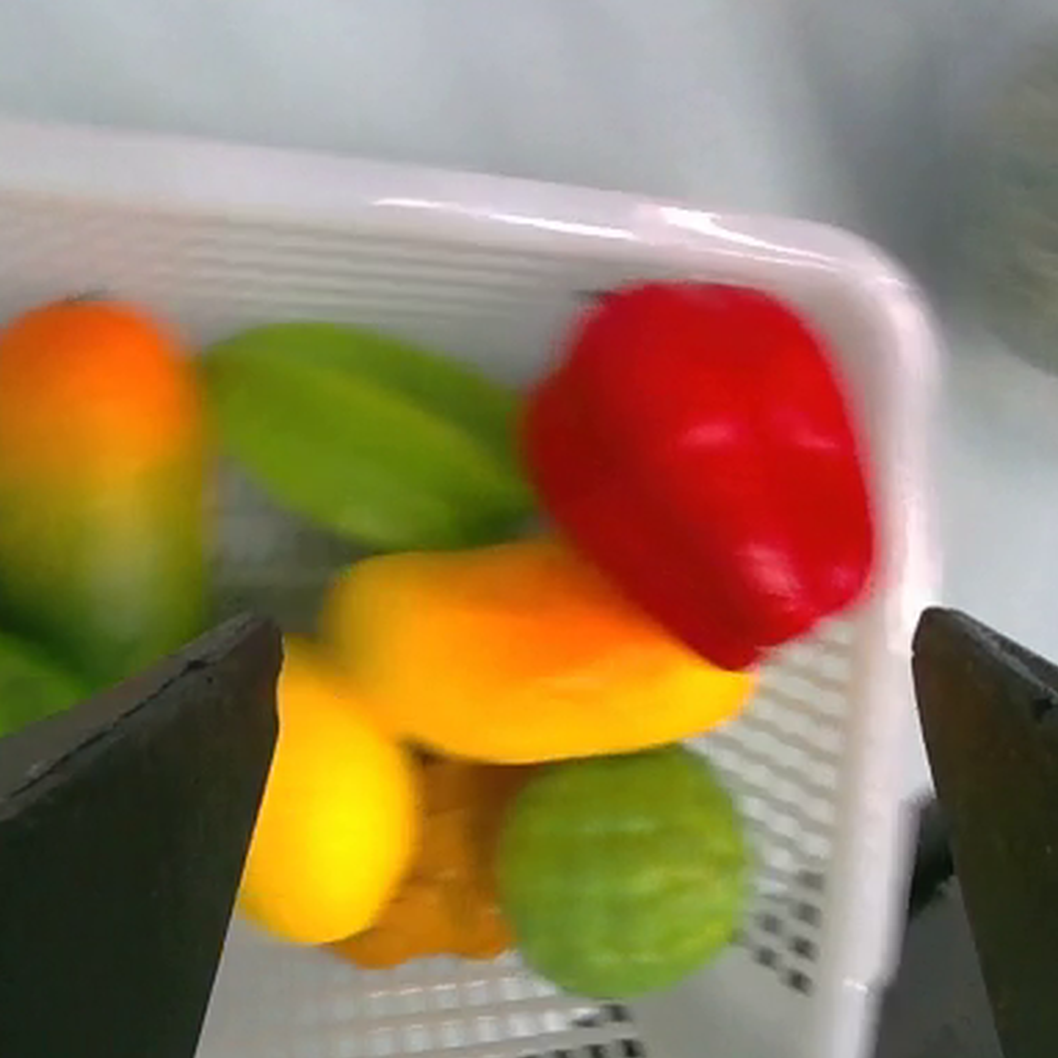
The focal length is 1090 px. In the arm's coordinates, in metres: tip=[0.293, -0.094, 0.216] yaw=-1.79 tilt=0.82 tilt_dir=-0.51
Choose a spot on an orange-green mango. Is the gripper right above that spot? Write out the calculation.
Orange-green mango: at (70, 473)
Spot straight below the gripper: (435, 502)
Gap right in the picture ~ -0.087 m
Gap up in the picture ~ 0.012 m
Picture right, in the arm's axes = (cos(yaw), sin(yaw)) = (cos(-1.79), sin(-1.79)) = (-0.217, -0.976)
Picture up, in the arm's axes = (-sin(yaw), cos(yaw)) = (0.976, -0.217)
Move = gap right * picture right + gap up * picture up = -0.087 * (-0.217, -0.976) + 0.012 * (0.976, -0.217) = (0.031, 0.082) m
Target = tip + move = (0.293, -0.094) + (0.031, 0.082) = (0.324, -0.012) m
Distance to move = sqrt(0.031**2 + 0.082**2) = 0.088 m
Lined up (within 0.02 m)? 0.088 >= 0.02, so no
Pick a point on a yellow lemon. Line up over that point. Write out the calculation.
Yellow lemon: at (330, 810)
Spot straight below the gripper: (435, 502)
Gap right in the picture ~ -0.031 m
Gap up in the picture ~ -0.076 m
Picture right, in the arm's axes = (cos(yaw), sin(yaw)) = (cos(-1.79), sin(-1.79)) = (-0.217, -0.976)
Picture up, in the arm's axes = (-sin(yaw), cos(yaw)) = (0.976, -0.217)
Move = gap right * picture right + gap up * picture up = -0.031 * (-0.217, -0.976) + (-0.076) * (0.976, -0.217) = (-0.067, 0.047) m
Target = tip + move = (0.293, -0.094) + (-0.067, 0.047) = (0.226, -0.047) m
Distance to move = sqrt((-0.067)**2 + 0.047**2) = 0.082 m
Lined up before the move (within 0.02 m)? 0.082 >= 0.02, so no
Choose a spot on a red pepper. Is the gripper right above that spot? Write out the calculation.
Red pepper: at (703, 459)
Spot straight below the gripper: (435, 502)
Gap right in the picture ~ 0.049 m
Gap up in the picture ~ 0.015 m
Picture right, in the arm's axes = (cos(yaw), sin(yaw)) = (cos(-1.79), sin(-1.79)) = (-0.217, -0.976)
Picture up, in the arm's axes = (-sin(yaw), cos(yaw)) = (0.976, -0.217)
Move = gap right * picture right + gap up * picture up = 0.049 * (-0.217, -0.976) + 0.015 * (0.976, -0.217) = (0.004, -0.051) m
Target = tip + move = (0.293, -0.094) + (0.004, -0.051) = (0.297, -0.145) m
Distance to move = sqrt(0.004**2 + (-0.051)**2) = 0.051 m
Lined up (within 0.02 m)? 0.051 >= 0.02, so no
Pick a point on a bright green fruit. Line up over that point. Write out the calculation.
Bright green fruit: at (622, 868)
Spot straight below the gripper: (435, 502)
Gap right in the picture ~ 0.042 m
Gap up in the picture ~ -0.095 m
Picture right, in the arm's axes = (cos(yaw), sin(yaw)) = (cos(-1.79), sin(-1.79)) = (-0.217, -0.976)
Picture up, in the arm's axes = (-sin(yaw), cos(yaw)) = (0.976, -0.217)
Move = gap right * picture right + gap up * picture up = 0.042 * (-0.217, -0.976) + (-0.095) * (0.976, -0.217) = (-0.102, -0.020) m
Target = tip + move = (0.293, -0.094) + (-0.102, -0.020) = (0.191, -0.114) m
Distance to move = sqrt((-0.102)**2 + (-0.020)**2) = 0.104 m
Lined up before the move (within 0.02 m)? 0.104 >= 0.02, so no
